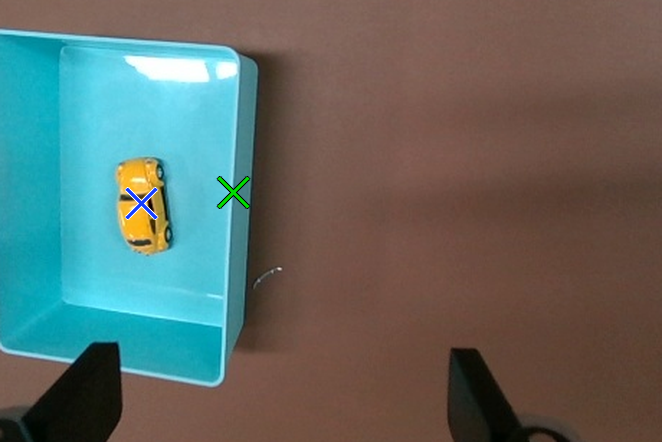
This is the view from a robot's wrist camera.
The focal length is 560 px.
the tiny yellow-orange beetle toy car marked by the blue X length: 10.4 cm
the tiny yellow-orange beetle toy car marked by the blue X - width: 4.9 cm
